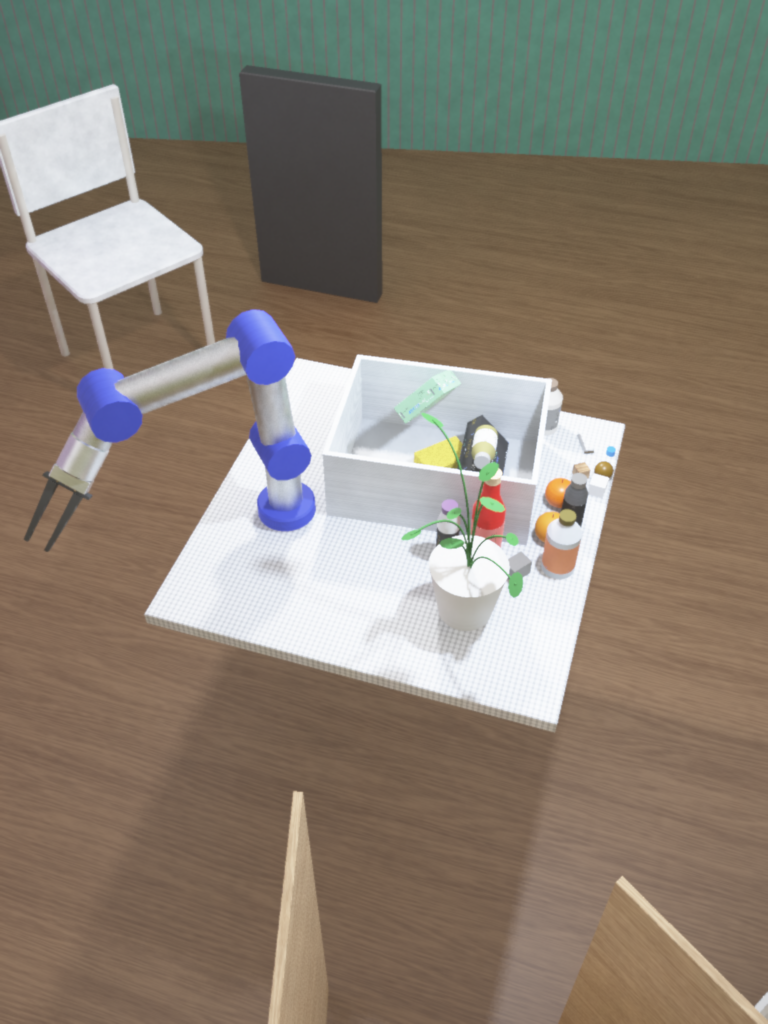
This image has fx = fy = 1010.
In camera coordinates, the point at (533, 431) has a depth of 2.12 meters.
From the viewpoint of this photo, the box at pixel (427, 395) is 1.89 meters away.
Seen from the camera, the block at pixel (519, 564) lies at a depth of 1.87 meters.
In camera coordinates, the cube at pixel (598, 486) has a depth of 2.01 meters.
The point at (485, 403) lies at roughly 2.09 meters from the camera.
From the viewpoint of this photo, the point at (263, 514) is 1.96 meters away.
